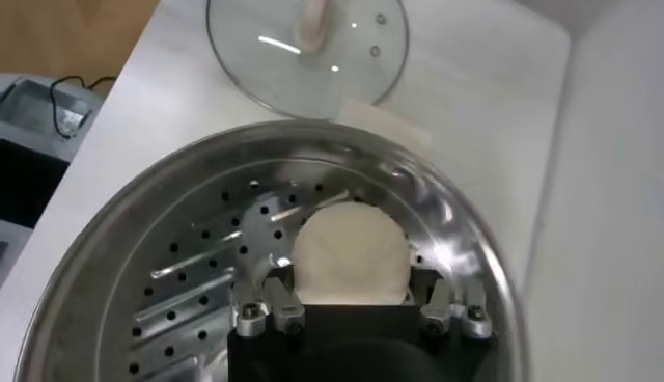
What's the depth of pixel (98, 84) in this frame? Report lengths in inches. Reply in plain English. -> Its depth is about 40.8 inches.
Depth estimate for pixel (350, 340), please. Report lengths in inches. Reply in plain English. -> Somewhere near 5.5 inches.
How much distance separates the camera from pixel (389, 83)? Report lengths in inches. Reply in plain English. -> Approximately 18.8 inches.
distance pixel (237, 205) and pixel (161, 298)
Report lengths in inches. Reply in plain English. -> I get 3.6 inches.
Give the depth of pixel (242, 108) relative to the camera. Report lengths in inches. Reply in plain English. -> Depth: 17.1 inches.
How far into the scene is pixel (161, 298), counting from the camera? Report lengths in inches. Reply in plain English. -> That's 10.2 inches.
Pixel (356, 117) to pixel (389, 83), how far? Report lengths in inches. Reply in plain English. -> approx 3.0 inches
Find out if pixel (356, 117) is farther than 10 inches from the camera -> yes
